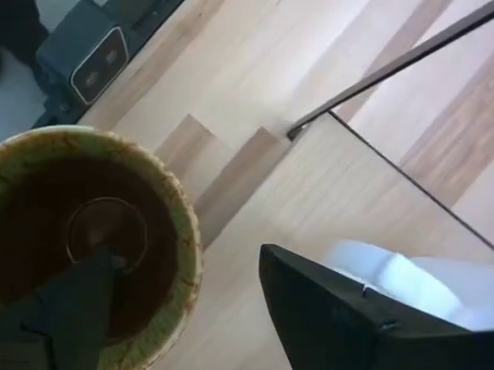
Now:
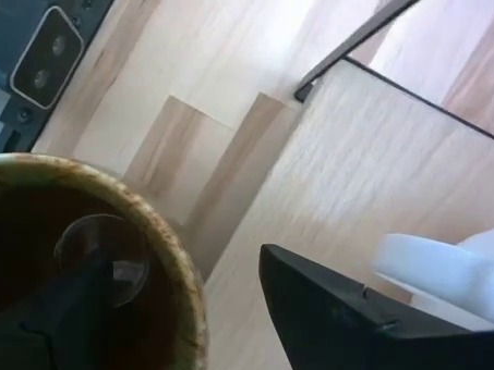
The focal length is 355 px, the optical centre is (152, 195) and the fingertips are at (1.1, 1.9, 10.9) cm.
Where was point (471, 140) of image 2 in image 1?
[410, 192]
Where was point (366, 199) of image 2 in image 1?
[328, 221]
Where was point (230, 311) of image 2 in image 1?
[209, 290]
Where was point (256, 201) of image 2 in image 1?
[244, 208]
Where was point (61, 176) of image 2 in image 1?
[117, 150]
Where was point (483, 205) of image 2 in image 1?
[416, 238]
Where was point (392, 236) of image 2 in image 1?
[345, 242]
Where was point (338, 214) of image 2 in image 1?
[306, 228]
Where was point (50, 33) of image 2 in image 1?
[108, 46]
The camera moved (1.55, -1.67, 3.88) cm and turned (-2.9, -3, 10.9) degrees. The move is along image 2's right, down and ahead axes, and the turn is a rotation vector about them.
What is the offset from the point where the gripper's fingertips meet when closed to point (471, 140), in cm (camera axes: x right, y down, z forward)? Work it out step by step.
Same point in image 1: (410, 192)
Lens distortion: small
Without the rotation = (410, 192) rotated by (2.9, 3, -10.9) degrees = (434, 121)
Disparity in x = 434 - 471 = -37 px
Pixels from centre = 434 - 152 = 282 px
Depth = (focal length * move right - pixels from centre * move ahead) / disparity = (355 * 1.55 - 282 * 3.88) / (-37) = (550.25 - 1094.16) / (-37) = -543.91 / (-37) = 14.7 cm
Right of the camera ~ 13.4 cm
Down from the camera ~ -2.3 cm
From the fingertips = (right, down, depth) - fingertips = (13.4, -2.3, 14.7) - (1.1, 1.9, 10.9) = (12.3, -4.2, 3.8) cm
Between the fingers? no
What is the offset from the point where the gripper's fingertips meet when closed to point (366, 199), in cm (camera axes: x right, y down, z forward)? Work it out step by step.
Same point in image 1: (328, 221)
Lens distortion: small
Without the rotation = (328, 221) rotated by (2.9, 3, -10.9) degrees = (352, 167)
Disparity in y = 167 - 199 = -32 px
Pixels from centre = 167 - 195 = -28 px
Depth = (focal length * move down - pixels from centre * move ahead) / disparity = (355 * (-1.67) - (-28) * 3.88) / (-32) = (-592.85 - (-108.64)) / (-32) = -484.21 / (-32) = 15.1 cm
Right of the camera = (x - centre x) * depth / focal length = (366 - 152) * 15.1 / 355 = 9.1 cm
Down from the camera = (y - centre y) * depth / focal length = (199 - 195) * 15.1 / 355 = 0.2 cm
From the fingertips = (right, down, depth) - fingertips = (9.1, 0.2, 15.1) - (1.1, 1.9, 10.9) = (8.0, -1.7, 4.2) cm
Between the fingers? no
